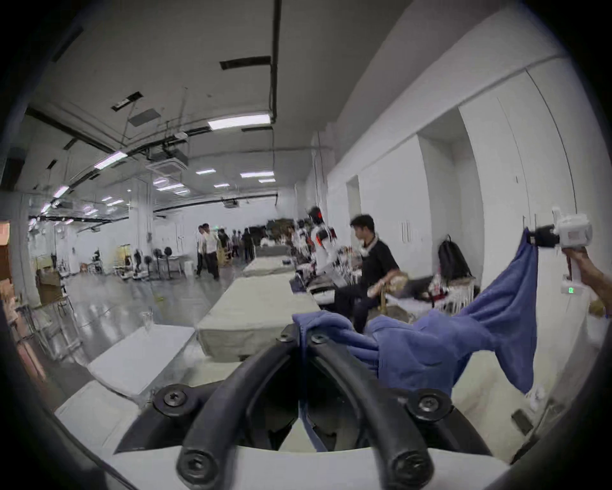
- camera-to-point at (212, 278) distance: 5.05 m
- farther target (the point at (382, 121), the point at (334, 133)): the point at (334, 133)
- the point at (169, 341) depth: 0.70 m
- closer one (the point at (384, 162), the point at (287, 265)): the point at (384, 162)
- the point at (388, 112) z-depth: 2.10 m
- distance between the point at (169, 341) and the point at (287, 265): 3.38 m
